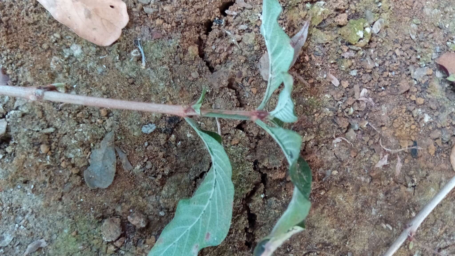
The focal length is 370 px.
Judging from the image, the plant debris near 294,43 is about 5 cm long.
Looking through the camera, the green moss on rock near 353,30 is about 23 cm away.
